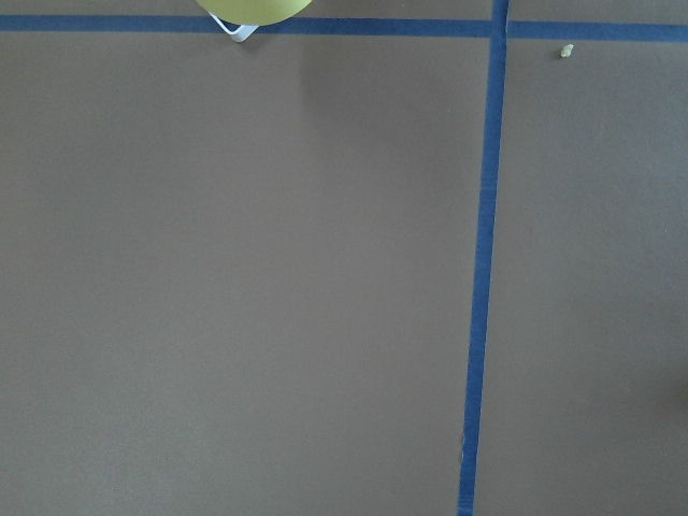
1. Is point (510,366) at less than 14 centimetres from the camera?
no
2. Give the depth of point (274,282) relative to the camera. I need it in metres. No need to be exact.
It's roughly 0.32 metres from the lens.
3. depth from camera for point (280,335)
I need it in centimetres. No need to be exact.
The depth is 32 centimetres.
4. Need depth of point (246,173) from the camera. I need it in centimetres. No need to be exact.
Looks like 31 centimetres.
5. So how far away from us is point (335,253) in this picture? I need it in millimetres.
Depth: 313 millimetres.
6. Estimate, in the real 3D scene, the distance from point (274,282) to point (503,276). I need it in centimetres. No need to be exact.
14 centimetres
